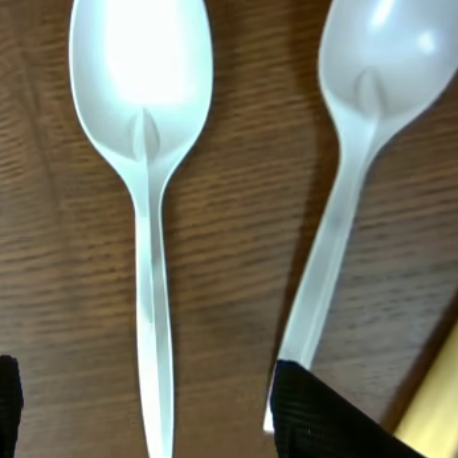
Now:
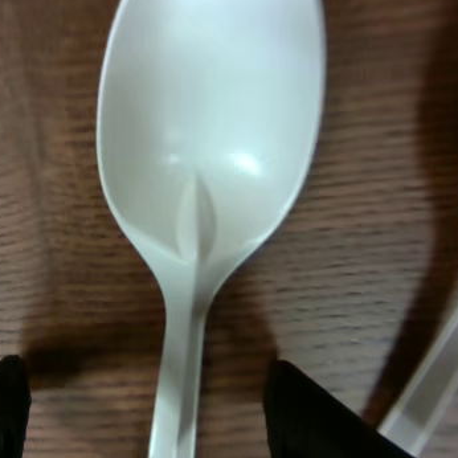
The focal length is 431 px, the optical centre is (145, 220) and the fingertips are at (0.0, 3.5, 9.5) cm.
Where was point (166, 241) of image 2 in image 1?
[126, 152]
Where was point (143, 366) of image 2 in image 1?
[126, 255]
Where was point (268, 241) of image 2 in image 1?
[197, 147]
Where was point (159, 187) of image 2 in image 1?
[117, 117]
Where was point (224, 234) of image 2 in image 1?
[164, 144]
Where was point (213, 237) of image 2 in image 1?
[158, 146]
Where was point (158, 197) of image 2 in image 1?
[117, 124]
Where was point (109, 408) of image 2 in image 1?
[104, 290]
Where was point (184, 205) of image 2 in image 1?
[137, 128]
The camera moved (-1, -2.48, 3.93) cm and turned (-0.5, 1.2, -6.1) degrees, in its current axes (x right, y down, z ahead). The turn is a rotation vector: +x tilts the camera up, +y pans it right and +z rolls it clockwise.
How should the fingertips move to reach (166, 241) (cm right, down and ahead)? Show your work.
Match in image 1: (126, 152)
Lens distortion: small
Corrected for the turn = (126, 152) rotated by (0.5, -1.2, 6.1) degrees = (124, 146)
Disparity in y = 146 - 241 = -95 px
Pixels from centre = 146 - 220 = -74 px
Depth = (focal length × move down - pixels from centre × move ahead) / disparity = (431 × (-2.48) - (-74) × 3.93) / (-95) = (-1068.88 - (-290.82)) / (-95) = -778.06 / (-95) = 8.2 cm
Right of the camera = (x - centre x) × depth / focal length = (166 - 145) × 8.2 / 431 = 0.4 cm
Down from the camera = (y - centre y) × depth / focal length = (241 - 220) × 8.2 / 431 = 0.4 cm
From the fingertips = (right, down, depth) - fingertips = (0.4, 0.4, 8.2) - (0.0, 3.5, 9.5) = (0.4, -3.1, -1.3) cm
Would the fingertips close on that exact spot? no
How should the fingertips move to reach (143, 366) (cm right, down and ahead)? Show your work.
Match in image 1: (126, 255)
Lens distortion: small
Corrected for the turn = (126, 255) rotated by (0.5, -1.2, 6.1) degrees = (114, 249)
Disparity in y = 249 - 366 = -117 px
Pixels from centre = 249 - 220 = 29 px
Depth = (focal length × move down - pixels from centre × move ahead) / disparity = (431 × (-2.48) - 29 × 3.93) / (-117) = (-1068.88 - 113.97) / (-117) = -1182.85 / (-117) = 10.1 cm
Right of the camera = (x - centre x) × depth / focal length = (143 - 145) × 10.1 / 431 = 0.0 cm
Down from the camera = (y - centre y) × depth / focal length = (366 - 220) × 10.1 / 431 = 3.4 cm
From the fingertips = (right, down, depth) - fingertips = (0.0, 3.4, 10.1) - (0.0, 3.5, 9.5) = (0.0, -0.1, 0.6) cm
Would the fingertips close on that exact spot? maybe
